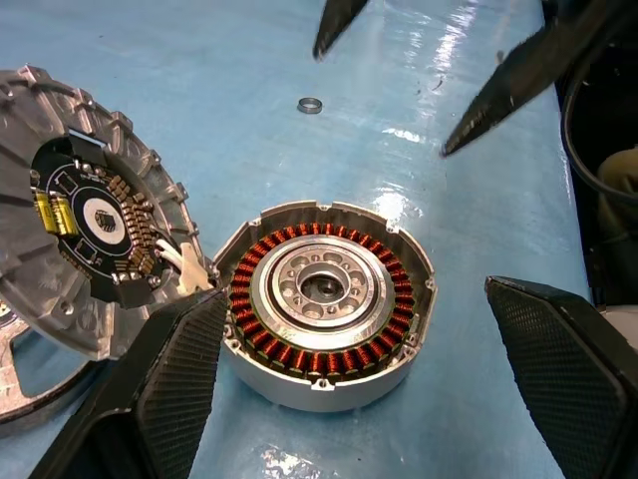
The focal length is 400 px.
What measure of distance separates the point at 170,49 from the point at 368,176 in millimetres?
229

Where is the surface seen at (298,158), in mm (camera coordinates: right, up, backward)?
(-15, 58, -268)

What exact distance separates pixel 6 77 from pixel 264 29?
34.1 centimetres

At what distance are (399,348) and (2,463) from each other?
143mm

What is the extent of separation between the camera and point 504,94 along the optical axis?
0.392 ft

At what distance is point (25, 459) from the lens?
13.3 centimetres

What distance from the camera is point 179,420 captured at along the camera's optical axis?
7.1cm

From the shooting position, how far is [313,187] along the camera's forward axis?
0.820ft

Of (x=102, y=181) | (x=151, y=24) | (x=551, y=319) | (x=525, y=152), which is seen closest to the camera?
(x=551, y=319)

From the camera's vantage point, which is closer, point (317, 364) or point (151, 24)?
point (317, 364)

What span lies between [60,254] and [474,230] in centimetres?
21.0

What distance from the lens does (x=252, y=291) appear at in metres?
0.16

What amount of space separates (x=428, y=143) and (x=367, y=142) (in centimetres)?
4.7

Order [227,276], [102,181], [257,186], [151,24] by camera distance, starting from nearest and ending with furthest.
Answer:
1. [102,181]
2. [227,276]
3. [257,186]
4. [151,24]

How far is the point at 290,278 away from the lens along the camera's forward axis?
0.528ft

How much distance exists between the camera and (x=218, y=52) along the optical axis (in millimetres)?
355

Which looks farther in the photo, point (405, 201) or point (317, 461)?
point (405, 201)

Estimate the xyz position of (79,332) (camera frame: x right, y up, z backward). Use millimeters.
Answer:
(-61, -22, -98)

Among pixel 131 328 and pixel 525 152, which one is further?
pixel 525 152

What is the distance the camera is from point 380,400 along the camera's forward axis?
0.533 feet

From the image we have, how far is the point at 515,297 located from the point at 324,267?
0.09 meters

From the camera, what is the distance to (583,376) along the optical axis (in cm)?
6.8

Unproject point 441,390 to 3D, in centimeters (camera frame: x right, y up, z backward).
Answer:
(5.1, -6.2, -16.7)
